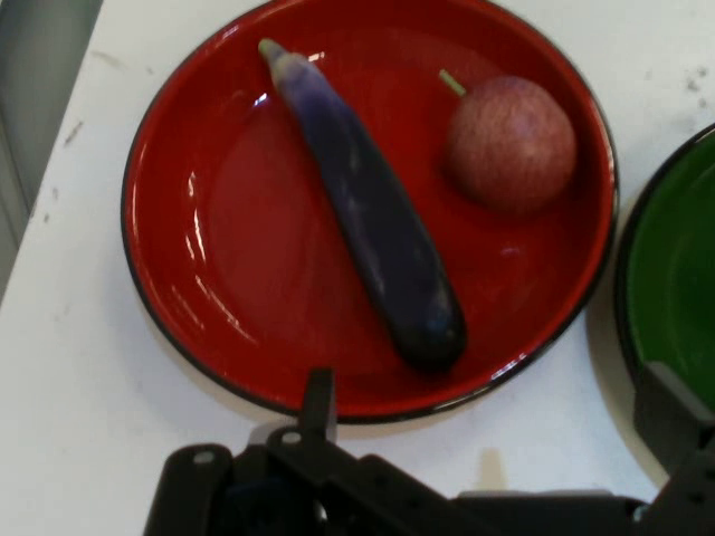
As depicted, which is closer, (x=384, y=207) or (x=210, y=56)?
(x=384, y=207)

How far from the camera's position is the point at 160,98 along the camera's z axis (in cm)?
36.2

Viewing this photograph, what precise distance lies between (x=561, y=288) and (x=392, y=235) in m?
0.082

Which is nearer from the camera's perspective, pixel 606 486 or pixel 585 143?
pixel 606 486

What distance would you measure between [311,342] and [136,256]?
0.095 m

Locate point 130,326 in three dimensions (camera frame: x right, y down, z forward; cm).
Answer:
(-12.0, 3.1, 35.7)

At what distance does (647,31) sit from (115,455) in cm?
36.7

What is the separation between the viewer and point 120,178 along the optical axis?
392 millimetres

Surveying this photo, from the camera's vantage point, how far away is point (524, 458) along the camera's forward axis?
0.312 m

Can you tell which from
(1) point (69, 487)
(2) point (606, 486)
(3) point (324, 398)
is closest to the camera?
(3) point (324, 398)

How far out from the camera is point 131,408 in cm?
34.1

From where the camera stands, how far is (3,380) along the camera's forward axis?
35.3 cm

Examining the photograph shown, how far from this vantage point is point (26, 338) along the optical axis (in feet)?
1.183

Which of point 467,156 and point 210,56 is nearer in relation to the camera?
point 467,156

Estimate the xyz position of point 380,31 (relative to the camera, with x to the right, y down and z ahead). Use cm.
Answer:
(1.3, -13.7, 39.5)

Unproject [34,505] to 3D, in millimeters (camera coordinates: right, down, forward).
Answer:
(-156, 115, 328)

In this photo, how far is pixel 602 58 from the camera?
1.267 ft

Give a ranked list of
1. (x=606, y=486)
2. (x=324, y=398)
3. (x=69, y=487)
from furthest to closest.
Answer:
(x=69, y=487) > (x=606, y=486) > (x=324, y=398)

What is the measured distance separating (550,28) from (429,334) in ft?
0.694

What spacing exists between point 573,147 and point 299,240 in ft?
0.478

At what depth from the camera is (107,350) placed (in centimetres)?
35.3

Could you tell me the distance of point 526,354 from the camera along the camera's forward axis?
29.4 centimetres

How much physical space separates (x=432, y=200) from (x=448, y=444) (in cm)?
12.8
